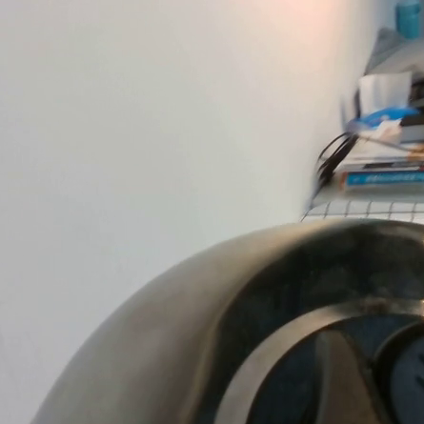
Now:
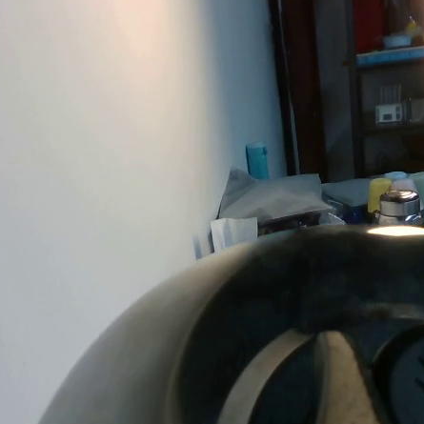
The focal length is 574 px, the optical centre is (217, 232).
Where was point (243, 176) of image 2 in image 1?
[393, 35]
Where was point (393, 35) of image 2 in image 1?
out of view
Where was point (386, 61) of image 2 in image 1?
out of view
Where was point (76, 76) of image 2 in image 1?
out of view
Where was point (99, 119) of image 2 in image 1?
out of view
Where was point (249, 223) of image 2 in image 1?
[401, 79]
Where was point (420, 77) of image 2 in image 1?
out of view
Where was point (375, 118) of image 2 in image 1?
out of view
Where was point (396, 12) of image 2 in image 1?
out of view
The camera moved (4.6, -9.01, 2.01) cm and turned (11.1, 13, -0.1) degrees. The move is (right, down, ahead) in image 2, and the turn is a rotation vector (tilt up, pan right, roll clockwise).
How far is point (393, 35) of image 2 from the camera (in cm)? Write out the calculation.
Match in image 1: out of view, so can't triangulate
Depth by eye ~ 398.4 cm
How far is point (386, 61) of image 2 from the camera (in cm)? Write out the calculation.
Match in image 1: out of view, so can't triangulate
Depth by eye ~ 398.0 cm
